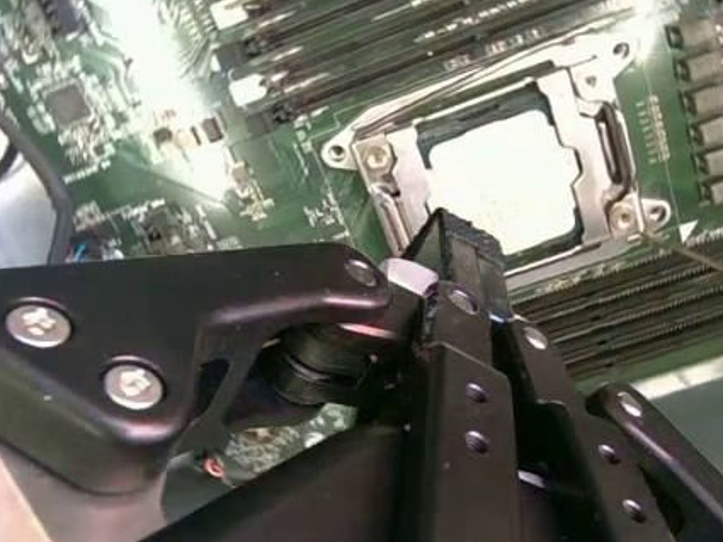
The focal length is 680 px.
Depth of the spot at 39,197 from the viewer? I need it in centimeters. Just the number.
24.9
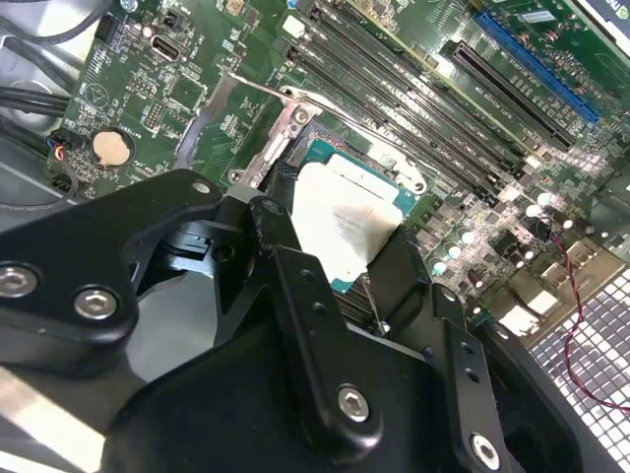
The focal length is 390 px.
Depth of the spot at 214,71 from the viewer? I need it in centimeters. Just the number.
20.5
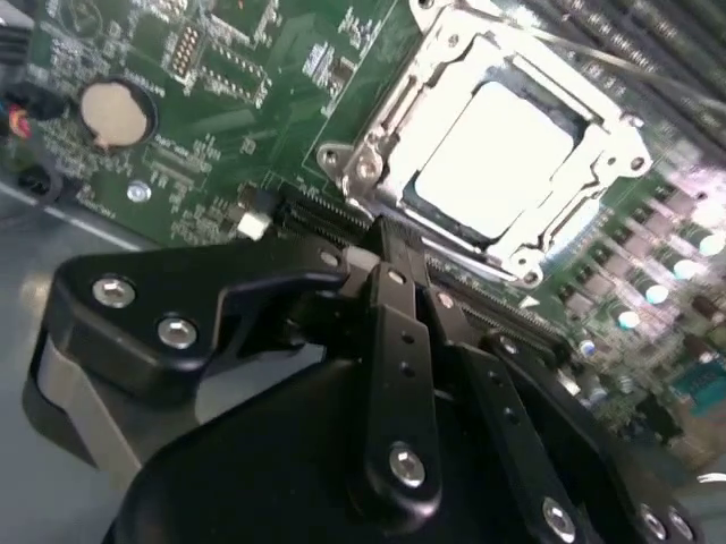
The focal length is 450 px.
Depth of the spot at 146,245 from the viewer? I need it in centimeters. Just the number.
17.0
